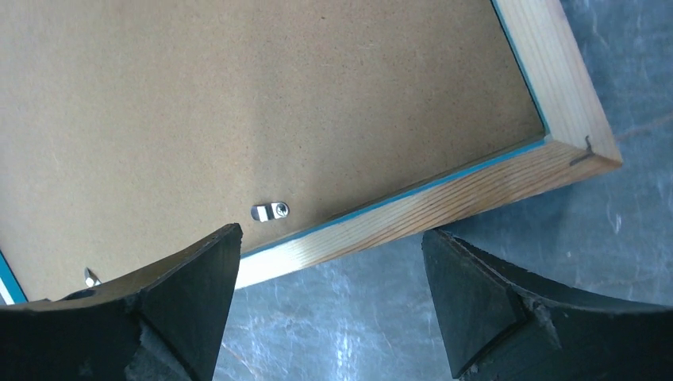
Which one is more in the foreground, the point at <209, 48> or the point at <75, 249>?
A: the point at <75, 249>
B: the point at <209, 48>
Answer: B
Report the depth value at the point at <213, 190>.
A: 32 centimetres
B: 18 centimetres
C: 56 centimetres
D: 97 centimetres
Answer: B
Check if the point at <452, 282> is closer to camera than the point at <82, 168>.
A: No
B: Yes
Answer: B
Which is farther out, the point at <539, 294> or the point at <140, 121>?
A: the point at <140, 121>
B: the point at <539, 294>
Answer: A
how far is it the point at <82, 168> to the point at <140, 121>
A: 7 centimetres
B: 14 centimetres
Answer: A
